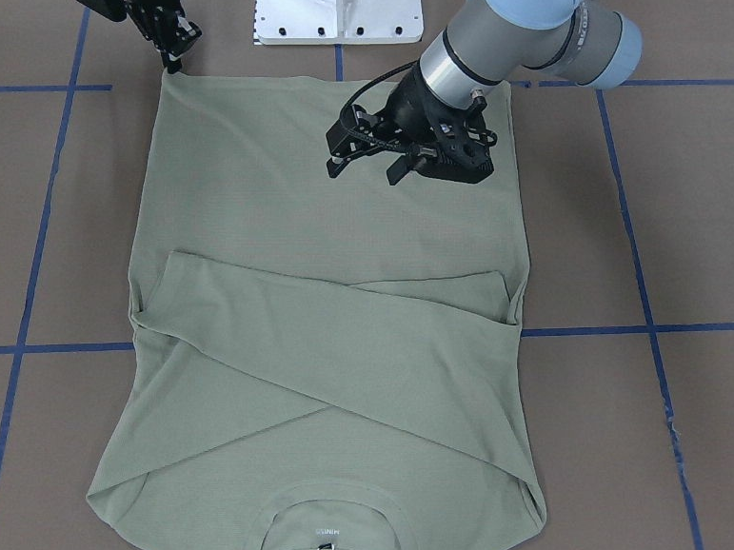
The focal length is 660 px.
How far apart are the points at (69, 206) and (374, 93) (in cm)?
45.8
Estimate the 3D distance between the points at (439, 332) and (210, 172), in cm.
39.2
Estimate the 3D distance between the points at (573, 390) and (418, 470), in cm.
21.8
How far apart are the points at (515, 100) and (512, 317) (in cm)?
35.8
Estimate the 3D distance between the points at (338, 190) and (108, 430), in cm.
42.0
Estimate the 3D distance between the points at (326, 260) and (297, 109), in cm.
24.6
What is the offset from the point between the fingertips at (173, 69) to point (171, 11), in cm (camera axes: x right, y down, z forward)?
3.4, -4.5, -11.1
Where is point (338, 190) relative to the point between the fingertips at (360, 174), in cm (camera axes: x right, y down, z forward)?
-3.6, 0.8, 12.7
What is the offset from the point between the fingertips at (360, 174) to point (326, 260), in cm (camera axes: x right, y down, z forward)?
-4.9, 10.4, 8.6
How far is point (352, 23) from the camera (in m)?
1.024
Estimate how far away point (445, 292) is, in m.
0.855
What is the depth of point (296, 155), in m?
0.943
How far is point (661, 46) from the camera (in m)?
1.065
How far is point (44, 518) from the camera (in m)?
0.732
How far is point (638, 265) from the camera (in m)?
0.895
